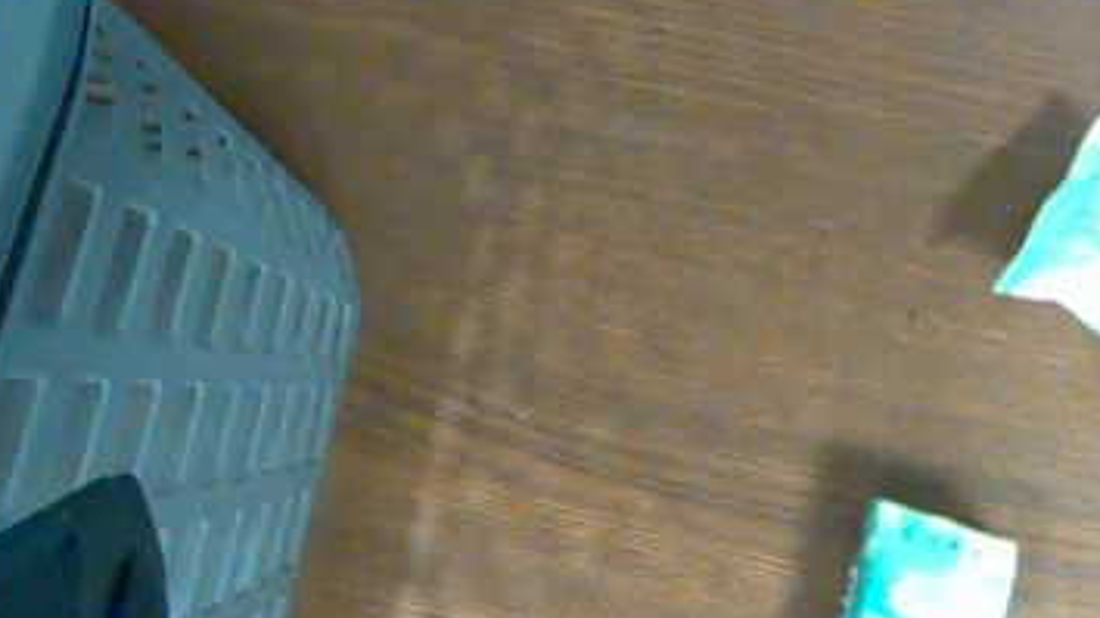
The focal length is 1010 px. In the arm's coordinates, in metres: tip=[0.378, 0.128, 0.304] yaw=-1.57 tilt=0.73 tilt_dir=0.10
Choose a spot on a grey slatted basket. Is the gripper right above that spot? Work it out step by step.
Grey slatted basket: at (13, 277)
Going straight down, the gripper lands at: (726, 471)
Gap right in the picture ≈ -0.103 m
Gap up in the picture ≈ 0.031 m
Picture right, in the arm's axes = (cos(yaw), sin(yaw)) = (cos(-1.57), sin(-1.57)) = (0.001, -1.000)
Picture up, in the arm's axes = (-sin(yaw), cos(yaw)) = (1.000, 0.001)
Move = gap right * picture right + gap up * picture up = -0.103 * (0.001, -1.000) + 0.031 * (1.000, 0.001) = (0.031, 0.103) m
New position = tip + move = (0.378, 0.128) + (0.031, 0.103) = (0.409, 0.231) m
Distance to move = sqrt(0.031^2 + 0.103^2) = 0.108 m
Lined up (within 0.02 m)? 0.108 >= 0.02, so no
